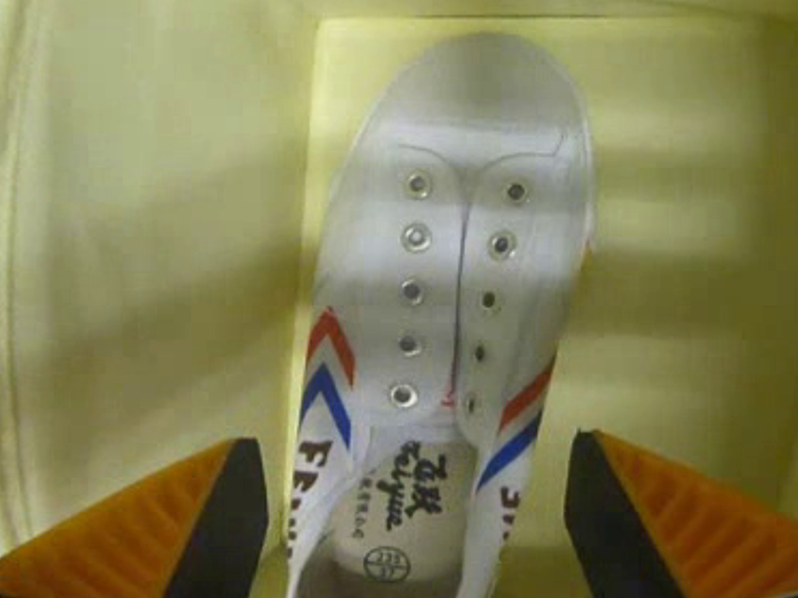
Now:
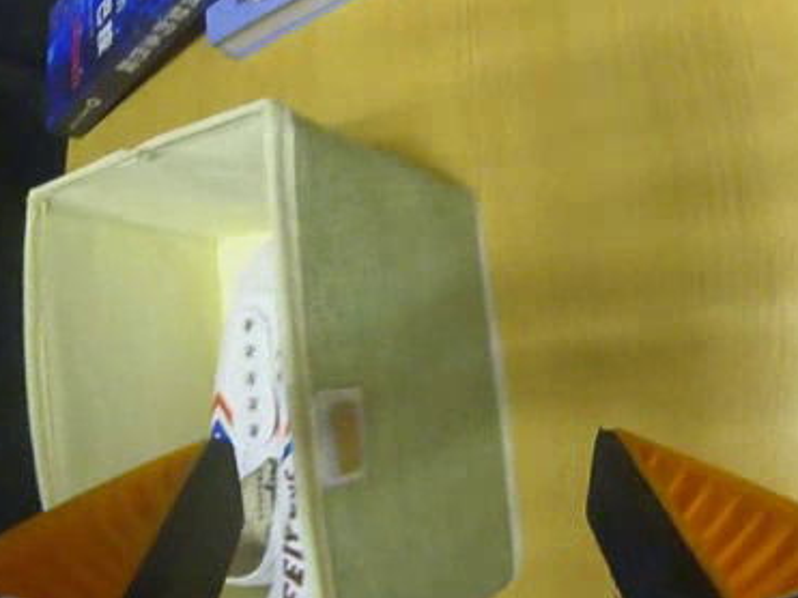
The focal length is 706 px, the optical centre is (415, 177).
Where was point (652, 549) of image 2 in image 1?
on the gripper
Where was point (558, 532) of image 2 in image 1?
out of view
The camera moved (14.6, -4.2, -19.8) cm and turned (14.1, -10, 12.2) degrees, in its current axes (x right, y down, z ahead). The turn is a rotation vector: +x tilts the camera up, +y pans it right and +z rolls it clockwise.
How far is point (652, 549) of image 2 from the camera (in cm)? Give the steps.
Same point in image 1: it moves with the camera, so can't triangulate
Depth ~ 9.9 cm
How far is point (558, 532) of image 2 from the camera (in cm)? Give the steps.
Same point in image 1: out of view, so can't triangulate
Depth ~ 33.7 cm
